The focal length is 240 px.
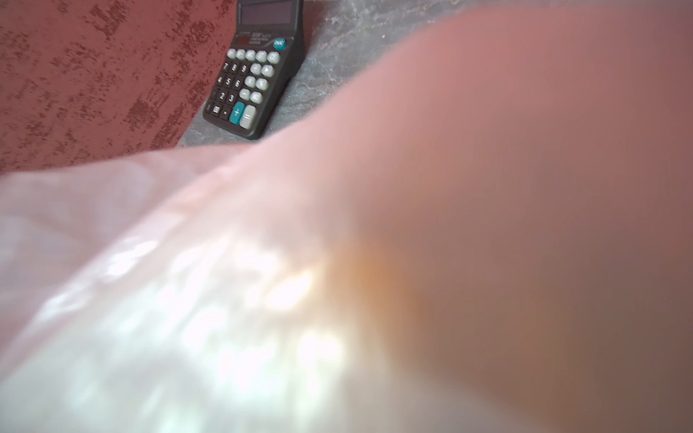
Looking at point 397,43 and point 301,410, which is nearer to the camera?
point 301,410

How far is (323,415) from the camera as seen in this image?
0.087 metres

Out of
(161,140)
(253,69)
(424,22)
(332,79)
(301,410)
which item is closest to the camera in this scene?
(301,410)

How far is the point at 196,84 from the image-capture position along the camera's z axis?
15.06 inches

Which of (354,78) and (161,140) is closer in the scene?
(354,78)

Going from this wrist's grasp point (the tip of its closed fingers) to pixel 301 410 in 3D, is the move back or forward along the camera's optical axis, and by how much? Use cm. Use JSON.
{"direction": "back", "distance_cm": 3.3}

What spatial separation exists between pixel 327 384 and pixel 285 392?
0.75 inches

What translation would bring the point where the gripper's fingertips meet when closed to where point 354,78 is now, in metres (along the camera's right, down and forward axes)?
(0.012, -0.162, 0.125)

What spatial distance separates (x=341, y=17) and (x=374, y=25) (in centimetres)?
5.0

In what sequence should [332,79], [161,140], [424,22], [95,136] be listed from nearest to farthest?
[424,22] < [332,79] < [95,136] < [161,140]

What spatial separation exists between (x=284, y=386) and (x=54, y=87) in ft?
1.355

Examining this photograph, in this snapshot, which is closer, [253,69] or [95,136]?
[253,69]

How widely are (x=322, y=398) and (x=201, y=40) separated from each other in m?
0.458

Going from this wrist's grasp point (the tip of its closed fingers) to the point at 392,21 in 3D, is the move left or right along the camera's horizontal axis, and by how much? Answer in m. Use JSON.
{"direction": "right", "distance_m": 0.047}

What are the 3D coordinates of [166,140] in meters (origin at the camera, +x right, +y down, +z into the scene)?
(-0.276, -0.103, 0.383)

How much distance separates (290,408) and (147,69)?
437 mm

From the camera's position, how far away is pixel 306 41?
27.7 centimetres

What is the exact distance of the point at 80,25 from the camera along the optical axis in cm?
27.8

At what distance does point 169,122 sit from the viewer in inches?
14.84

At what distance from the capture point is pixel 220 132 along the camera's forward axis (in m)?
0.300

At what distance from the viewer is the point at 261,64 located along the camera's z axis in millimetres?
261

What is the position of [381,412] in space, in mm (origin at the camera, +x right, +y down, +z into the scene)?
(13, 61, 79)

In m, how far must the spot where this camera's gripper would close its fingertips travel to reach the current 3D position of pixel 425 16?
0.247

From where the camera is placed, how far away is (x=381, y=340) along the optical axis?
3.59 inches

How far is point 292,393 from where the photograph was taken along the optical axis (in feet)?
0.216

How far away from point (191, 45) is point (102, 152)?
18.9 cm

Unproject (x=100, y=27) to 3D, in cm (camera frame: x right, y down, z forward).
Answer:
(-28.8, -20.4, 28.9)
